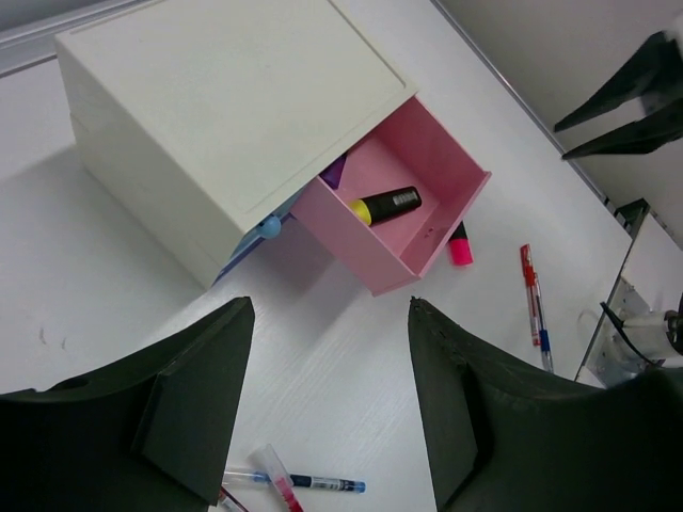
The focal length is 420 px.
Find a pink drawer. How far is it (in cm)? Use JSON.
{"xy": [409, 149], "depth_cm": 43.8}
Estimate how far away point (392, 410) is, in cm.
44.9
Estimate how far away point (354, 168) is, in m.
0.419
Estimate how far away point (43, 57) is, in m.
0.410
